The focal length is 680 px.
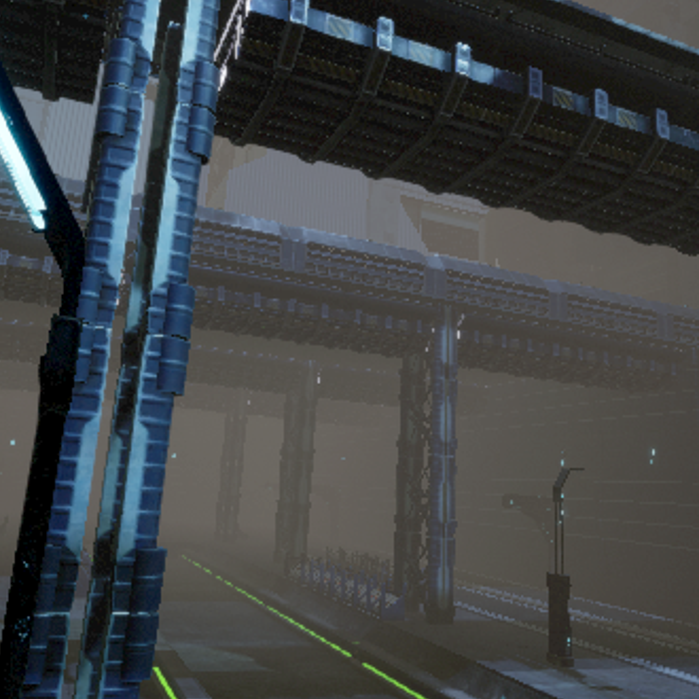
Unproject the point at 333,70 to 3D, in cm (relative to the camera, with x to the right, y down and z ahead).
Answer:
(-25, -409, 973)

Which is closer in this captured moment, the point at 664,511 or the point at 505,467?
the point at 664,511

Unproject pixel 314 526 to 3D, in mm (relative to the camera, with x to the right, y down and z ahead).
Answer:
(-3805, 17993, 70562)

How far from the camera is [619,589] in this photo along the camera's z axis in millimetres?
34715

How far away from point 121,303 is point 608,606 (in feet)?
88.3

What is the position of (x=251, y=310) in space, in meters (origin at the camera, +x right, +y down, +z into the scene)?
(-3.62, -1.46, 24.28)

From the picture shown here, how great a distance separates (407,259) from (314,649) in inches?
585

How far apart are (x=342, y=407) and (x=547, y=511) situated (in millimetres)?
23282

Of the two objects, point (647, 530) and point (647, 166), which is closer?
point (647, 166)

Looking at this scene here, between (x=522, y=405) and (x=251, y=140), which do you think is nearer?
(x=251, y=140)

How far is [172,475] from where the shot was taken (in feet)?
259

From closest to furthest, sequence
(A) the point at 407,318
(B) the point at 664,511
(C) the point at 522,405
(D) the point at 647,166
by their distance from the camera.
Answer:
(D) the point at 647,166 → (A) the point at 407,318 → (B) the point at 664,511 → (C) the point at 522,405

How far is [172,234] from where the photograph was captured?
7990 mm

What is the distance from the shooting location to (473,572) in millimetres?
44871

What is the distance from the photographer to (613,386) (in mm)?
33241

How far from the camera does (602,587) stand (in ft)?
117

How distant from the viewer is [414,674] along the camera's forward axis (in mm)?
19630

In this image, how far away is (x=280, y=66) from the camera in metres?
9.42

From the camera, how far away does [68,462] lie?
713 centimetres

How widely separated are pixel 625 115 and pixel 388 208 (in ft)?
152

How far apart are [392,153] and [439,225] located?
49.5 meters

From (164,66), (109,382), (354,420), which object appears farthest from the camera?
(354,420)

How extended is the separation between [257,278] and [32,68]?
1481cm
